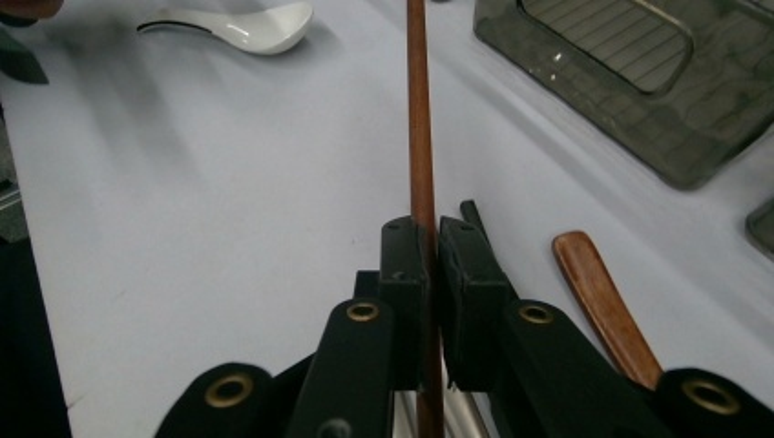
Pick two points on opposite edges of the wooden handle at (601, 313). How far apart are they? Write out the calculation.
Physical size ≈ 1.4 cm
Edges: (589, 320), (623, 302)
Size in pixels = √((623 - 589)² + (320 - 302)²) = 38 px
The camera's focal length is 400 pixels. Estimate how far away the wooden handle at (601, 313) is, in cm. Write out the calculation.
Distance from the camera = focal length × physical size / size in pixels = 400 × 1.4 / 38 = 14.7 cm
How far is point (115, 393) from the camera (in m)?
0.156
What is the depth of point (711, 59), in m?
0.135
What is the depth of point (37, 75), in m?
0.161
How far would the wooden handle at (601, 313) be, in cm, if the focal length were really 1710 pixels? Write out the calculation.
Distance from the camera = focal length × physical size / size in pixels = 1710 × 1.4 / 38 = 63.0 cm
